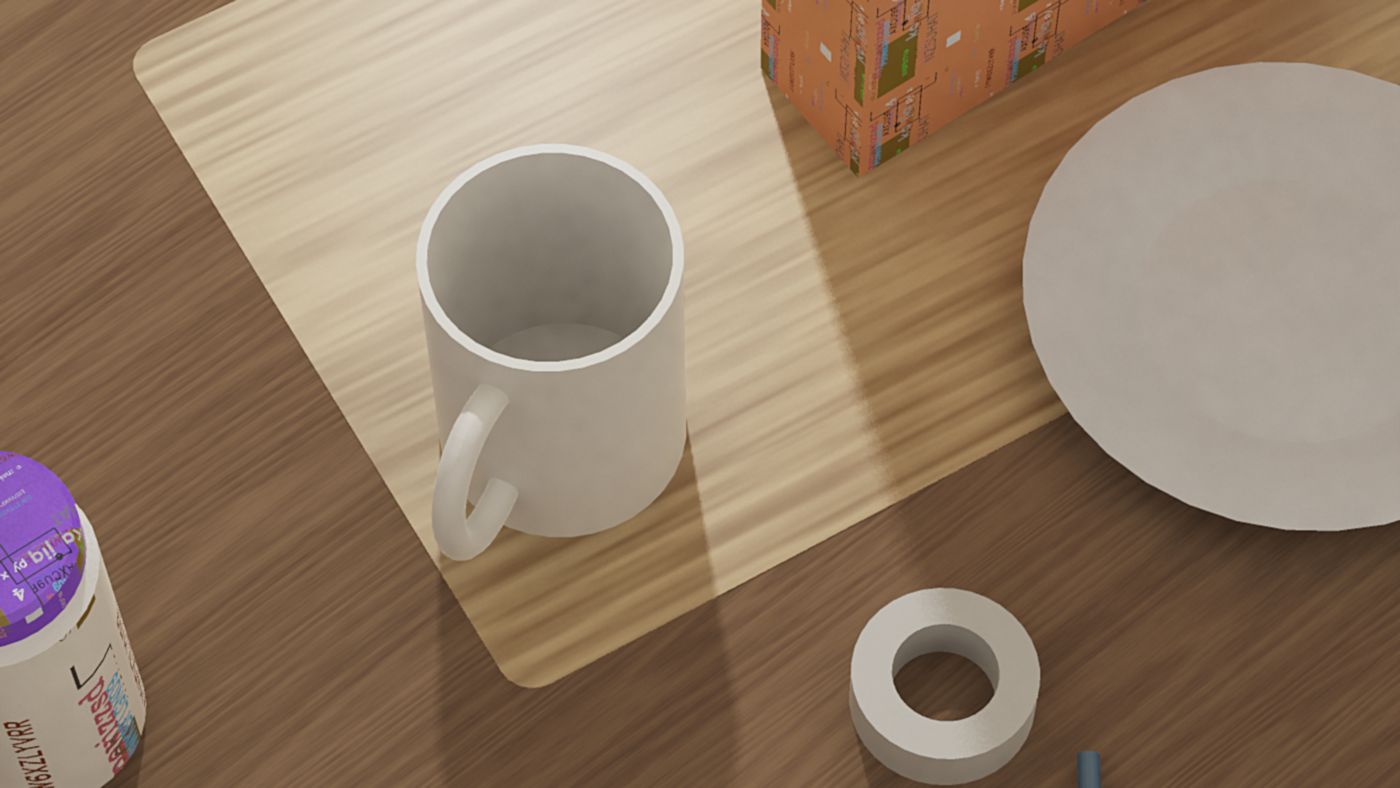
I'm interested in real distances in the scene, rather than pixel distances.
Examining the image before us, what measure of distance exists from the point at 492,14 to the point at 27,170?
162mm

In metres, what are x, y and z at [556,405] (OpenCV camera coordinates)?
(-0.041, 0.003, 1.061)

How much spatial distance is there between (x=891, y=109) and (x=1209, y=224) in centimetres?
10.9

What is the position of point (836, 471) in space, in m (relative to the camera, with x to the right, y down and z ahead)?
(0.042, 0.024, 1.143)

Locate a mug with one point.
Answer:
[552,296]

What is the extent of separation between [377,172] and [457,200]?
0.126 m

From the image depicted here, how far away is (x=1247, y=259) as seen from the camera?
1.176 meters

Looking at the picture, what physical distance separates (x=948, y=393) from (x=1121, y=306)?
0.204ft

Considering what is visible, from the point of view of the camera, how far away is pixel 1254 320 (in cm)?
116.5

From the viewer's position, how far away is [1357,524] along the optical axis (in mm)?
1114

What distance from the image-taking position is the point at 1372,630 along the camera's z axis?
3.660ft

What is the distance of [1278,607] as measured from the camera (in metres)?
1.120

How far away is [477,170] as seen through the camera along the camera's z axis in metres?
1.077

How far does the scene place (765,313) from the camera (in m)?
1.171

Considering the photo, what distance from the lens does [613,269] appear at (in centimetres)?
112.9

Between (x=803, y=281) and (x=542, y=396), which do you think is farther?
(x=803, y=281)

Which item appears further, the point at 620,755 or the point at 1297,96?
the point at 1297,96

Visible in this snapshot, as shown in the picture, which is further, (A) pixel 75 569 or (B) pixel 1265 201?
(B) pixel 1265 201
